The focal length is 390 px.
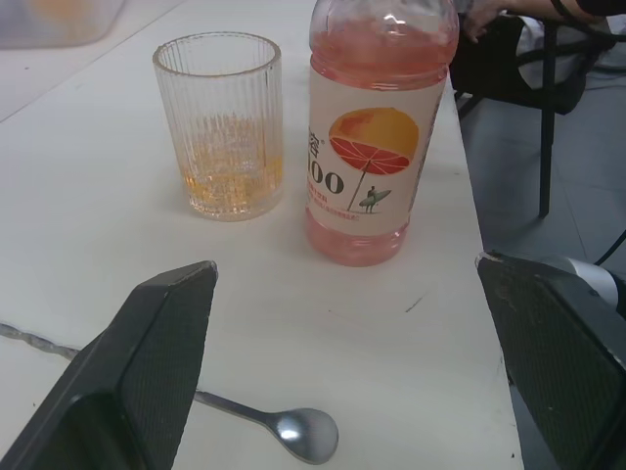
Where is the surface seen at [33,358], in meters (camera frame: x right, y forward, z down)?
(-0.135, 0.185, 0.059)

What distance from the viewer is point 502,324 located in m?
0.090

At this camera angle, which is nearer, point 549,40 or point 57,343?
point 57,343

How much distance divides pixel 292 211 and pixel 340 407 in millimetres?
136

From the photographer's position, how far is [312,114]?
18.7cm

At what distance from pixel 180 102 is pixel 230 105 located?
27 millimetres

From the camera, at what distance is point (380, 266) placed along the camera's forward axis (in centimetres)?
23.2

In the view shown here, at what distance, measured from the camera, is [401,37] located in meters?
0.152

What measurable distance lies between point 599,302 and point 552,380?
1.7 cm

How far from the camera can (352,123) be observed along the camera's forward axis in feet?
0.565

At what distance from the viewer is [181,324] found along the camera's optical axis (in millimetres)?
79

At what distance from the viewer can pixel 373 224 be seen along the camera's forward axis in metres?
0.209

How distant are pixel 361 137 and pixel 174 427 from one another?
5.44 inches

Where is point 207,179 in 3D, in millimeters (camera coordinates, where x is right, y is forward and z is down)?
(-64, 233, -34)

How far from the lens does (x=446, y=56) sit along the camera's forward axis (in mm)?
159

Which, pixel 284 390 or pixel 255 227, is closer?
pixel 284 390

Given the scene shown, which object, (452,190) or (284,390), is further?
(452,190)

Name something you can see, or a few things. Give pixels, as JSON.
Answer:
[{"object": "glass", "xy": [221, 127]}]
